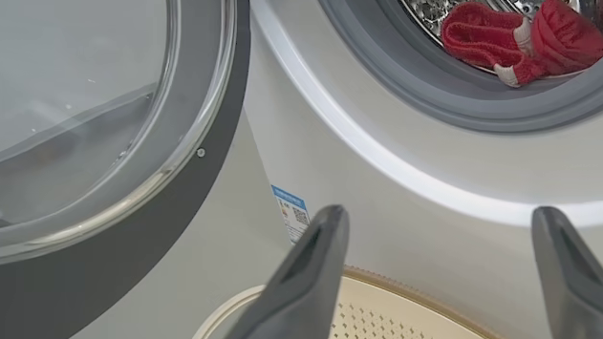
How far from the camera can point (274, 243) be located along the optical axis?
718 millimetres

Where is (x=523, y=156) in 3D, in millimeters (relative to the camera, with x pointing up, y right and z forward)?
(10, 162, 323)

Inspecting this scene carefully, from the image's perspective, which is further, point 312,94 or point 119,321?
point 119,321

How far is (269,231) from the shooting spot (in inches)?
29.31

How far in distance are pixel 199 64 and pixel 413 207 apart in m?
0.215

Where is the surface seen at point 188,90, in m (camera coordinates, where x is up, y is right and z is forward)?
(0.061, -0.084, 0.395)

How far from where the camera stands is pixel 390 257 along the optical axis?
0.491 meters

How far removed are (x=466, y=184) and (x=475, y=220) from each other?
3.1cm

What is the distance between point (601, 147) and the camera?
10.68 inches

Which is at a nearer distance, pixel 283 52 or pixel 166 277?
pixel 283 52

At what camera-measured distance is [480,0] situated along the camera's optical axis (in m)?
0.617

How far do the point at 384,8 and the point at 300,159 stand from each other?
18.3cm

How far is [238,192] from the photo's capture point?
845mm

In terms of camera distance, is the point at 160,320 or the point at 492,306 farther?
the point at 160,320

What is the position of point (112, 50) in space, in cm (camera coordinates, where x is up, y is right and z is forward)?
(8.4, -13.0, 37.2)

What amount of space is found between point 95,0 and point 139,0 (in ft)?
0.090

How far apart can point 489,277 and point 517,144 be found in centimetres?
13.5

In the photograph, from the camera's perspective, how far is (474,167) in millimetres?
363

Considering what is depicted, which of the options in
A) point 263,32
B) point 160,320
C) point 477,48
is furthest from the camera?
point 160,320

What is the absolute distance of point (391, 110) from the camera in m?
0.408

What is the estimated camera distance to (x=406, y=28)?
416 mm

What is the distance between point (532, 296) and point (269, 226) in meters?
0.458

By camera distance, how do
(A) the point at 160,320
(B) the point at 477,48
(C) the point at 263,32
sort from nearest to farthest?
(B) the point at 477,48 < (C) the point at 263,32 < (A) the point at 160,320
